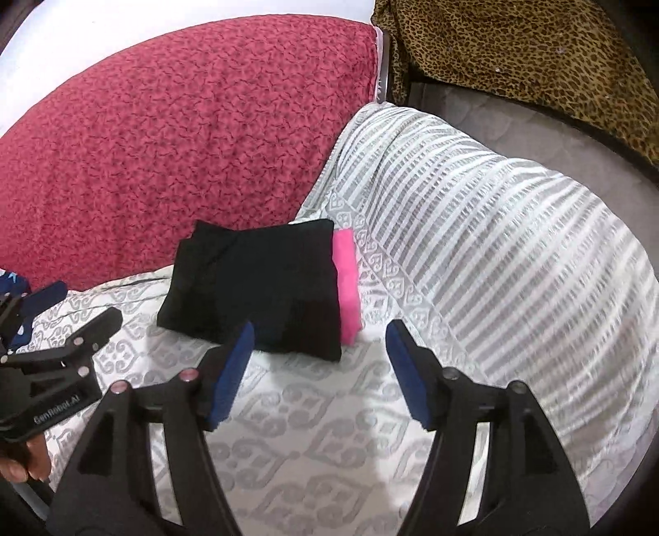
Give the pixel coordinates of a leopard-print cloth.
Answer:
(515,54)

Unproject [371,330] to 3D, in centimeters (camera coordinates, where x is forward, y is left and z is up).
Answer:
(34.3, -6.9, -9.5)

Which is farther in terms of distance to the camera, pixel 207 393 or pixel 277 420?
pixel 277 420

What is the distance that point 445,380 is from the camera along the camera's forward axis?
7.3 centimetres

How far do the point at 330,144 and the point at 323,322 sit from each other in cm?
31.9

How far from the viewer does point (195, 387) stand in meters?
0.070

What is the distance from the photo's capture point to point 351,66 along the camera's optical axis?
368 millimetres

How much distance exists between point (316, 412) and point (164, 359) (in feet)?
0.768

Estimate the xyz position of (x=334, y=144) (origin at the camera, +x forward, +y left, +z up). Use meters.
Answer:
(0.436, -0.022, 0.223)

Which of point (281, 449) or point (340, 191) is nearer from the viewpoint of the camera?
point (281, 449)

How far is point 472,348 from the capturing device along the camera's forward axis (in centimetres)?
25.1

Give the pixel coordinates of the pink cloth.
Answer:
(348, 285)

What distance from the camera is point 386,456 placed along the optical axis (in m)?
0.209

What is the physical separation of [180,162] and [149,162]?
6.1 centimetres

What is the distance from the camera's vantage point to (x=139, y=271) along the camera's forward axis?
1.459ft

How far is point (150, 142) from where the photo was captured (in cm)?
32.1

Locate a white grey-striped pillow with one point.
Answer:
(494, 248)

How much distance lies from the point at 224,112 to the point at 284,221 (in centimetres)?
24.0

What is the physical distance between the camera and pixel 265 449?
0.219 metres

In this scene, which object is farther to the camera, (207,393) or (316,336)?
(316,336)
